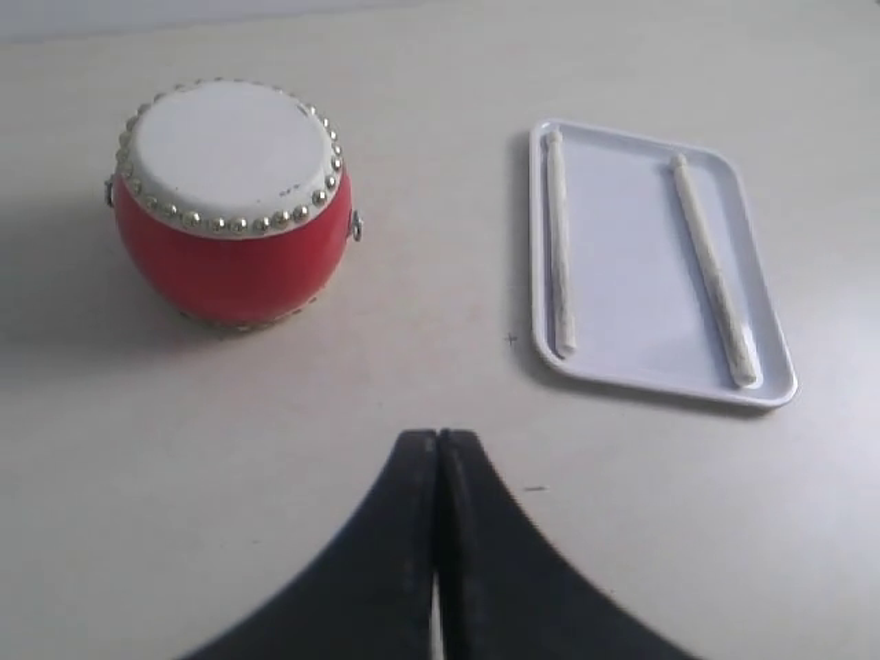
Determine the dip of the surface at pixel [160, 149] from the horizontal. 0°
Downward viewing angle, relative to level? 55°
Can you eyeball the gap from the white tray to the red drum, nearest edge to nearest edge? 0.13 m
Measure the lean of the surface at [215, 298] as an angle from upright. 1°
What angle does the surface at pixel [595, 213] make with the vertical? 90°
